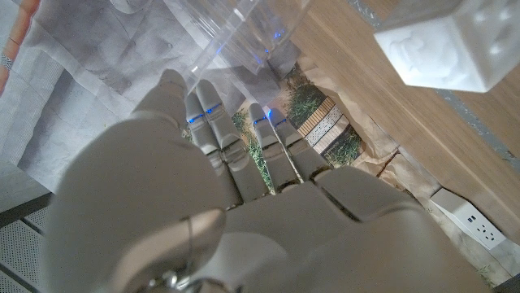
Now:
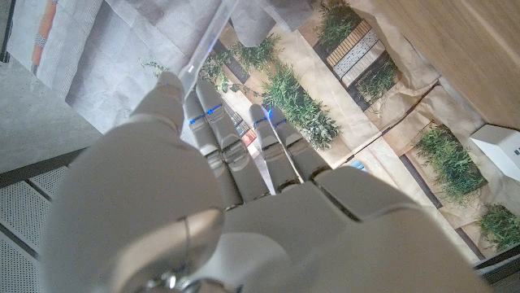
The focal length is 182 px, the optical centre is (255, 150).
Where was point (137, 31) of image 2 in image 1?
[102, 99]
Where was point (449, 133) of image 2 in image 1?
[412, 197]
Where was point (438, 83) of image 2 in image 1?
[398, 152]
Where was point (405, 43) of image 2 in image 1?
[366, 117]
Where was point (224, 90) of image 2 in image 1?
hidden
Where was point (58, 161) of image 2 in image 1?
[11, 215]
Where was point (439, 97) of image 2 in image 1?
[400, 164]
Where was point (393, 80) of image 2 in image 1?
[358, 151]
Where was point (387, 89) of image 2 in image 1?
[354, 159]
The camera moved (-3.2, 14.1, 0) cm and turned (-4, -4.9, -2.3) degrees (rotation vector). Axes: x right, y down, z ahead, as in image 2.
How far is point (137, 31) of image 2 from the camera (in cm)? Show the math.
Same point in image 1: (102, 99)
Lens distortion: small, but non-square pixels can throw off triangulation
Depth ≈ 55.1 cm
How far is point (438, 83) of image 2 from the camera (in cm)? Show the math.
Same point in image 1: (398, 152)
Lens distortion: small, but non-square pixels can throw off triangulation
Depth ≈ 45.7 cm
